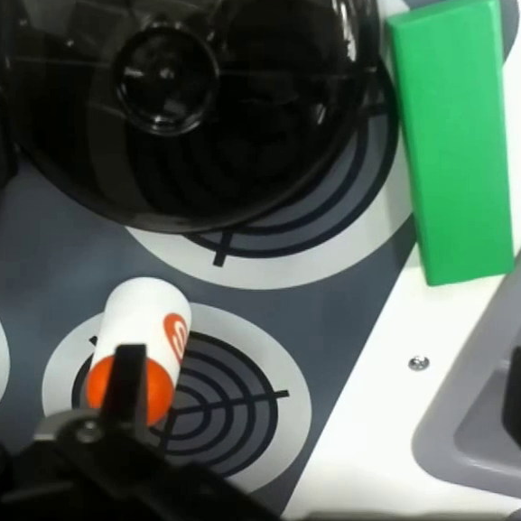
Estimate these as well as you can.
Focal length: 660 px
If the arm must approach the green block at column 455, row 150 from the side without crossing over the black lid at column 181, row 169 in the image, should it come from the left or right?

right

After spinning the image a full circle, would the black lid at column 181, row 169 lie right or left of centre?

left

